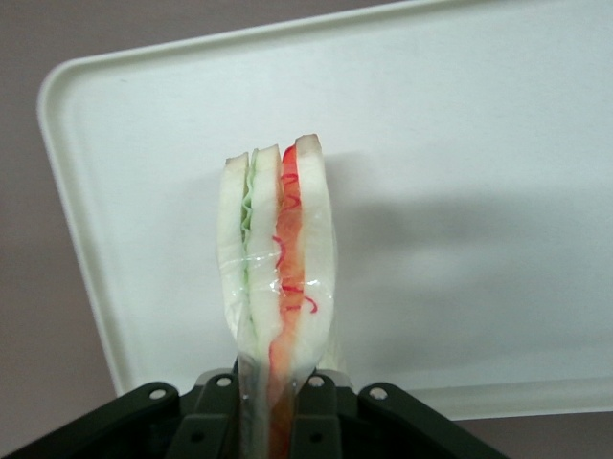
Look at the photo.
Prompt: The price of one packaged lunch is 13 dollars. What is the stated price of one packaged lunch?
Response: The stated price is 13 dollars.

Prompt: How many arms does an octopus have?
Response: Eight arms

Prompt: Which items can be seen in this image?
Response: The image shows a wrapped sandwich, a white tray, a black gripper and a greyish-brown surface.

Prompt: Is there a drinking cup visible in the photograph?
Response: No, there is not.

Prompt: Please tell me the depth of the tray near (479, 143) as seen from the camera. Report lengths in millimetres.
Response: 222

Prompt: does the sandwich near (276, 288) sit closer to the lens than point (208, 26) does
Write 1 for yes and 0 for no.
Response: 1

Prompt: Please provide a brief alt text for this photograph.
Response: Wrapped sandwich held above a white tray

